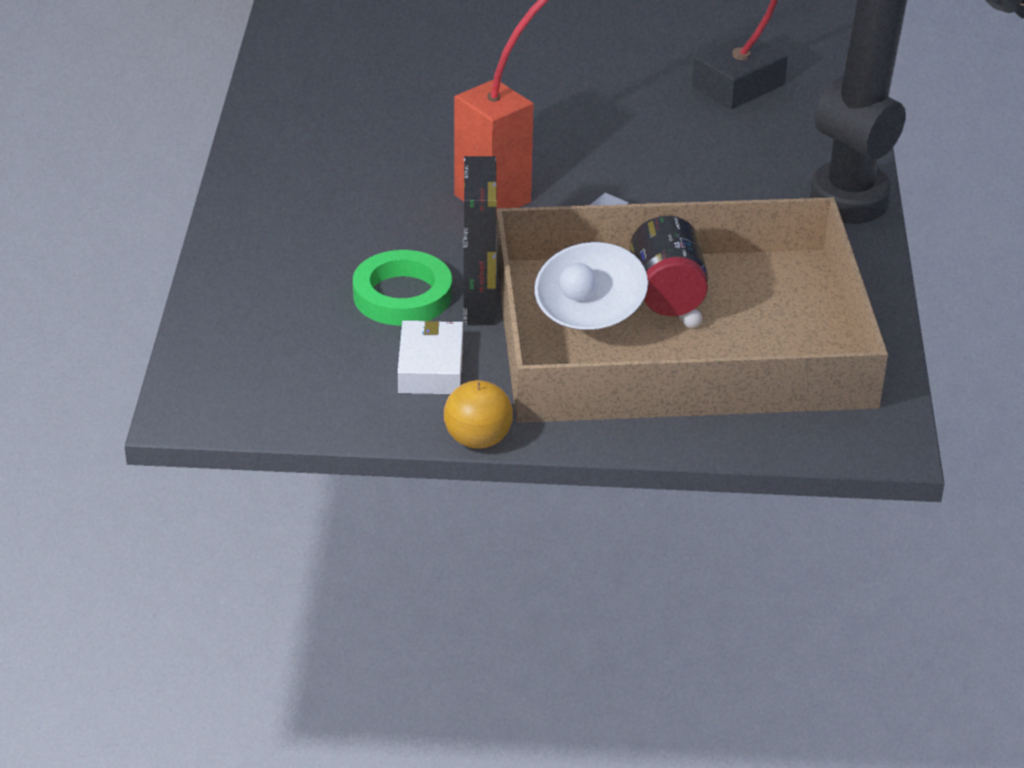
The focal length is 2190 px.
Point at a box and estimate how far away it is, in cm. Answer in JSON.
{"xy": [480, 239], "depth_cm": 243.1}
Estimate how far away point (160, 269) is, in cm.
403.7
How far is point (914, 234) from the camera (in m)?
4.160
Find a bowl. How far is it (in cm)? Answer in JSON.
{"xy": [608, 295], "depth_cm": 247.5}
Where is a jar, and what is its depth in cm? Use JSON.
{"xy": [671, 265], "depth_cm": 244.1}
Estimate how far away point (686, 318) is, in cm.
249.2
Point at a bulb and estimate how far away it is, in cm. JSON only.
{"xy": [691, 319], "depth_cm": 248.9}
